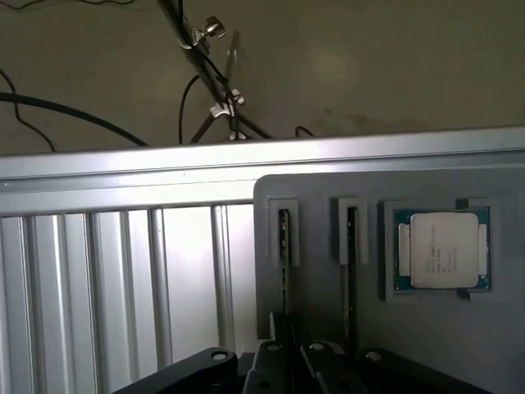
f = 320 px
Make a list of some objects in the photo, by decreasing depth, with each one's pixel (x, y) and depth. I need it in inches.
- black cable: [234, 125], 26.3 in
- black cable: [80, 113], 14.5 in
- black tripod stand: [193, 40], 14.4 in
- gray plastic tray: [478, 339], 7.5 in

